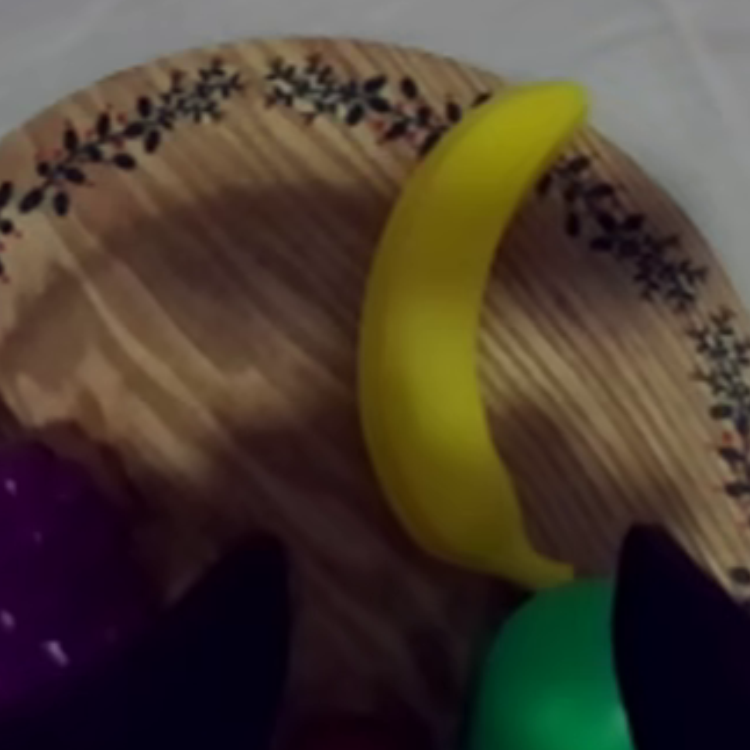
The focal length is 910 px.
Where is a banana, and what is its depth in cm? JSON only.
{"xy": [442, 474], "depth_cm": 23.0}
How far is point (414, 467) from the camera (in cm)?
22.8
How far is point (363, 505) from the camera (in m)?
0.253
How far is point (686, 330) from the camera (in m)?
0.265
